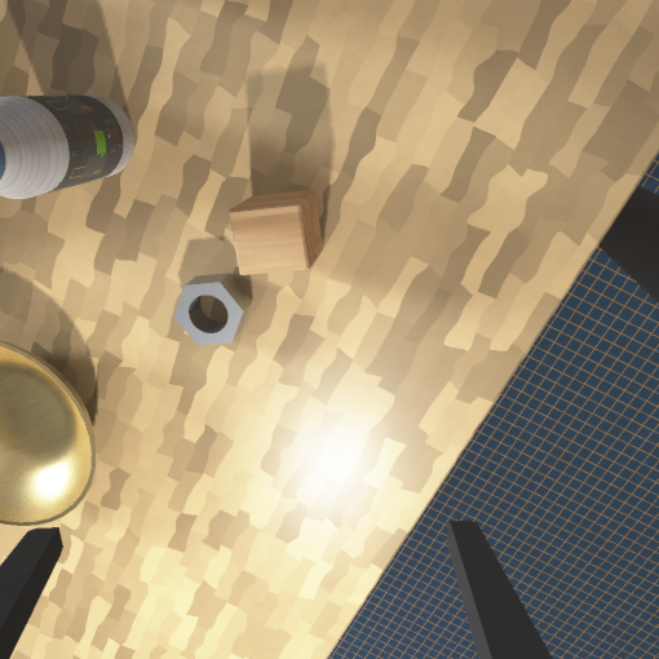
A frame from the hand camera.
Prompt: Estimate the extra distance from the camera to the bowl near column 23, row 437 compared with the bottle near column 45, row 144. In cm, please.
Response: My estimate is 16.8 centimetres.

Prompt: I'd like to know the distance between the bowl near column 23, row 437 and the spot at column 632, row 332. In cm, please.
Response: About 102.7 centimetres, straight-line.

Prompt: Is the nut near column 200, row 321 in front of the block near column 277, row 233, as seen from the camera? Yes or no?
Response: no

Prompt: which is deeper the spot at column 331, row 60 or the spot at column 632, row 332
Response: The spot at column 632, row 332, I'd say.

